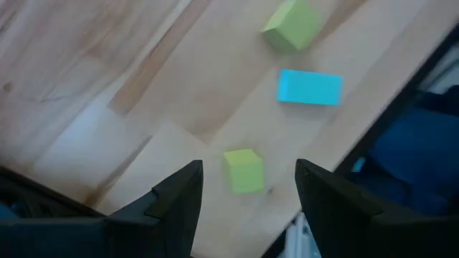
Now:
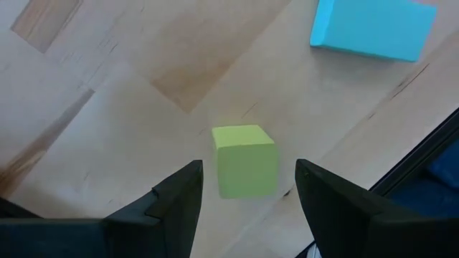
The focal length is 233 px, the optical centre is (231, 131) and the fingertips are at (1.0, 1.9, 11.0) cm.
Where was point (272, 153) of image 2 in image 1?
[262, 165]
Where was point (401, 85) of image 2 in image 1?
[331, 119]
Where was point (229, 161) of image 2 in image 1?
[235, 172]
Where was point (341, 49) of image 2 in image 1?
[296, 103]
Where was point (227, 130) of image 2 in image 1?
[233, 153]
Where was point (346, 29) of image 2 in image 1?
[297, 93]
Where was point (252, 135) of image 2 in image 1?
[249, 156]
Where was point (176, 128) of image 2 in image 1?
[201, 155]
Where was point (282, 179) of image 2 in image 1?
[267, 181]
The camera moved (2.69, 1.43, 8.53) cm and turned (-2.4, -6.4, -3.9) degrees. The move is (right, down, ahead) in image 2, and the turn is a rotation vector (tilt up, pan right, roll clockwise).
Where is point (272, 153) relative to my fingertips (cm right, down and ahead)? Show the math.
Match in image 1: (262, 165)
Lens distortion: small, but there's too little parallax to triangulate reliably
Depth: about 10.9 cm
Right of the camera = (x - centre x) * depth / focal length = (272 - 231) * 10.9 / 233 = 1.9 cm
Down from the camera = (y - centre y) * depth / focal length = (153 - 131) * 10.9 / 233 = 1.0 cm
From the fingertips = (right, down, depth) - fingertips = (1.9, 1.0, 10.9) - (1.0, 1.9, 11.0) = (0.9, -0.9, -0.1) cm
Would the fingertips close on that exact spot? yes
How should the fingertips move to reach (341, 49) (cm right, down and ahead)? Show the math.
Match in image 1: (296, 103)
Lens distortion: small
With the camera's turn undone = (296, 103) rotated by (2.4, 6.4, 3.9) degrees = (328, 97)
Shift in y = 97 - 49 = 48 px
Pixels from centre = 97 - 131 = -34 px
Depth = (focal length * move down - pixels from centre * move ahead) / shift = (233 * 1.43 - (-34) * 8.53) / 48 = (333.19 - (-290.02)) / 48 = 623.21 / 48 = 13.0 cm
Right of the camera = (x - centre x) * depth / focal length = (341 - 231) * 13.0 / 233 = 6.1 cm
Down from the camera = (y - centre y) * depth / focal length = (49 - 131) * 13.0 / 233 = -4.6 cm
From the fingertips = (right, down, depth) - fingertips = (6.1, -4.6, 13.0) - (1.0, 1.9, 11.0) = (5.1, -6.5, 2.0) cm
Would the fingertips close on that exact spot? no
